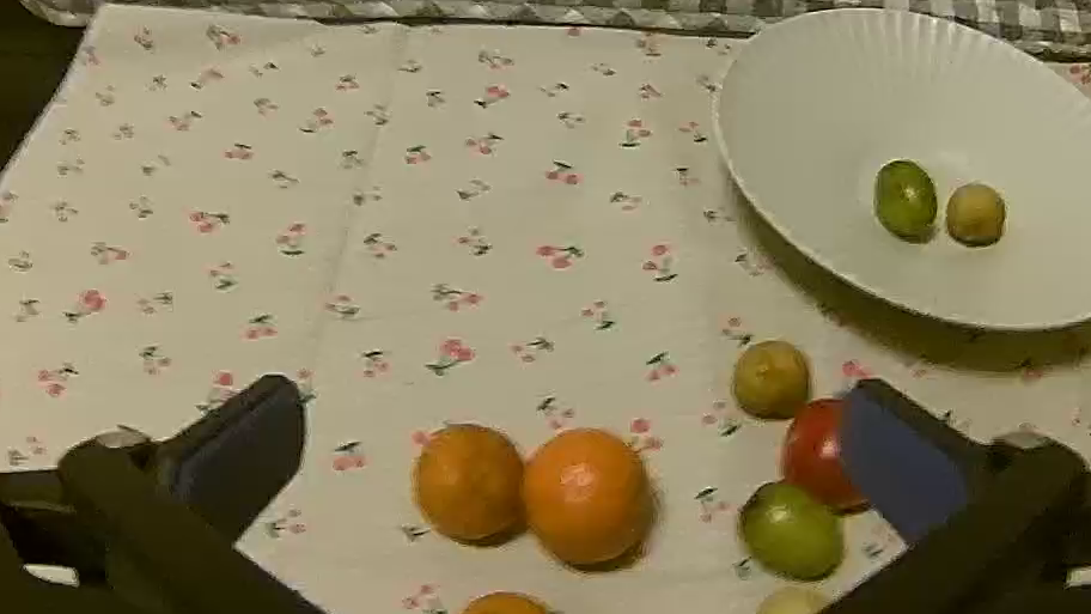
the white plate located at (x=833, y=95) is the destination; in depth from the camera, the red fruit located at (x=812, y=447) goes farther
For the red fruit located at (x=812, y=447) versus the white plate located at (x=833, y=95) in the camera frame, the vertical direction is down.
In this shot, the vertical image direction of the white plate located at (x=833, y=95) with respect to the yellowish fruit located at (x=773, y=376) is up.
